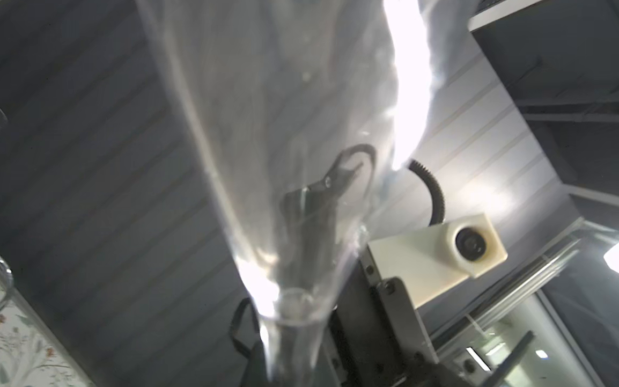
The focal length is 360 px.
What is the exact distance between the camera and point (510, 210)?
0.76 metres

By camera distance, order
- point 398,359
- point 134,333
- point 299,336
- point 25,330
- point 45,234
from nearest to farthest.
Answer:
point 299,336
point 398,359
point 25,330
point 45,234
point 134,333

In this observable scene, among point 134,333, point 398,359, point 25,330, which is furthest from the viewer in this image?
point 134,333

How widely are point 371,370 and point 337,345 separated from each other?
0.02 metres

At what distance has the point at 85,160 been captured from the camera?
0.65m

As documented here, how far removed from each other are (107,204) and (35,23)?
33.3 cm

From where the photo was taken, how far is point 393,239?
262mm

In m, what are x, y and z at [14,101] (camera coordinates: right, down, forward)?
(-0.543, -0.157, 0.611)

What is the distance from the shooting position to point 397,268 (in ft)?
0.84

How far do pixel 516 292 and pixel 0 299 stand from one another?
0.94 m

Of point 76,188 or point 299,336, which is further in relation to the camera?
point 76,188

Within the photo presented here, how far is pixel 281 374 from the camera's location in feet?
0.28

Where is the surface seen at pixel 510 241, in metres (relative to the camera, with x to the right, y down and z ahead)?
(0.405, 0.087, 0.776)

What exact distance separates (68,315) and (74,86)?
412 mm

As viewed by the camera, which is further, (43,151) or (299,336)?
(43,151)

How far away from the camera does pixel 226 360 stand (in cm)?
75.1

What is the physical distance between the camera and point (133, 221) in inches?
26.62

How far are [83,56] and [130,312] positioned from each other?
0.46 metres

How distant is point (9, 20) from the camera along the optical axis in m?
0.58

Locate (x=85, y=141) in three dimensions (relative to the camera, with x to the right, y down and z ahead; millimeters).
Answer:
(-419, -91, 638)

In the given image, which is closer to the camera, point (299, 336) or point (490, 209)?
point (299, 336)

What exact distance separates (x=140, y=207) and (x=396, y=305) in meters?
0.58

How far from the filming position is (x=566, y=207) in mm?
779
